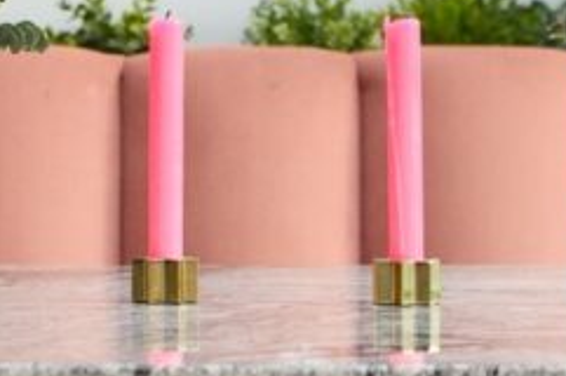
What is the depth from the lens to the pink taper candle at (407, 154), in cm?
188.5
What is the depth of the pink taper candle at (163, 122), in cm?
193.6
